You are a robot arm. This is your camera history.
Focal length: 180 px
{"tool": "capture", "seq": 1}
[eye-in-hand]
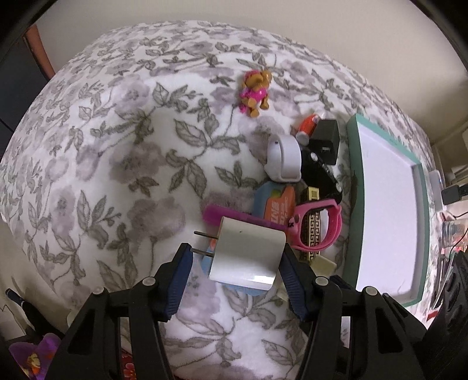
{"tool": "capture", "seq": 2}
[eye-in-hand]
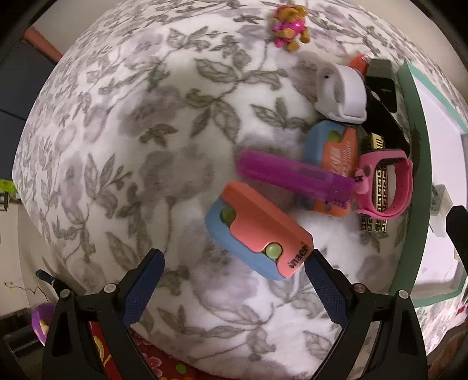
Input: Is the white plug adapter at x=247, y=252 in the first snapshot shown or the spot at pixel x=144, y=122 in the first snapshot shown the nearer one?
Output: white plug adapter at x=247, y=252 in the first snapshot shown
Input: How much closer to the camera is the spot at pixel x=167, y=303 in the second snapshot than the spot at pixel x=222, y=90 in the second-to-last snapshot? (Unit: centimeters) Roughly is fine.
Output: 11
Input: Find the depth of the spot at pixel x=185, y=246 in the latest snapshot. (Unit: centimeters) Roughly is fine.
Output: 12
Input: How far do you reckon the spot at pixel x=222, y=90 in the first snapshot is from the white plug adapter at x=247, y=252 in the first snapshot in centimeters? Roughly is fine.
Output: 23
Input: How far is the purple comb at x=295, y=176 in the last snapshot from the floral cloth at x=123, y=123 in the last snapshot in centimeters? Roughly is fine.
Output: 15
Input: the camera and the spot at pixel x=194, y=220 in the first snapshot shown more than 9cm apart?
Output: yes
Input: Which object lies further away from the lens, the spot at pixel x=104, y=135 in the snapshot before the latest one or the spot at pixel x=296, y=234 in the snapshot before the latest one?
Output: spot at pixel x=104, y=135 in the snapshot before the latest one
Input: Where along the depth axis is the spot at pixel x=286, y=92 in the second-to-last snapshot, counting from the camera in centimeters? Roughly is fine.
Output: 24
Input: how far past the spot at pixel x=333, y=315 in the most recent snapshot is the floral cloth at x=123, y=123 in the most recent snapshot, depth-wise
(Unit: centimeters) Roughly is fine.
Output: 7
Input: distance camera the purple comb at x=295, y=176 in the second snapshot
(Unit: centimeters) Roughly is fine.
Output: 9
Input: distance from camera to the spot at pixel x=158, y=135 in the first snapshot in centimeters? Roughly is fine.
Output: 20
